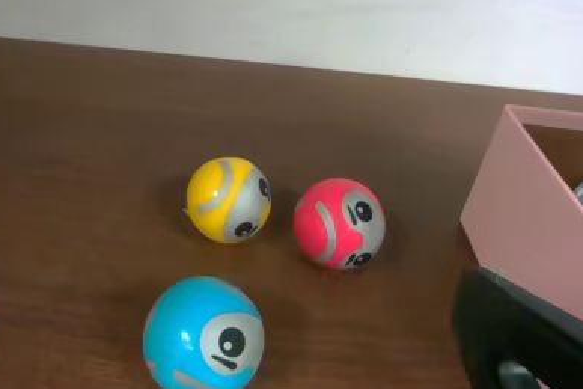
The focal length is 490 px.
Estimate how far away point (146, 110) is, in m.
0.517
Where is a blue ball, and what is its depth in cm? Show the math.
Pixel: (202, 326)
Edge pixels: (145, 335), (262, 335)
Size in the image = 262 - 145 = 117 px
Actual size ≈ 5.5 cm
Distance from the camera = focal length × actual size / size in the image = 490 × 5.5 / 117 = 23.0 cm
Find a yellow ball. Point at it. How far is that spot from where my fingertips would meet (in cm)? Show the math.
Where the fingertips would meet: pixel (222, 296), depth ≈ 9.5 cm
Yellow ball: pixel (229, 190), depth ≈ 32.1 cm
Ahead = object depth - fingertip depth = 32.1 - 9.5 = 22.6 cm
Right of the fingertips ≈ 0.3 cm
Down from the fingertips ≈ 1.0 cm
Straight-line distance = √(ahead² + right² + down²) = √(22.6² + 0.3² + 1.0²) = 22.6 cm
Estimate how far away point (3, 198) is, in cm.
38.3
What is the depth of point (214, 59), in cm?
64.7
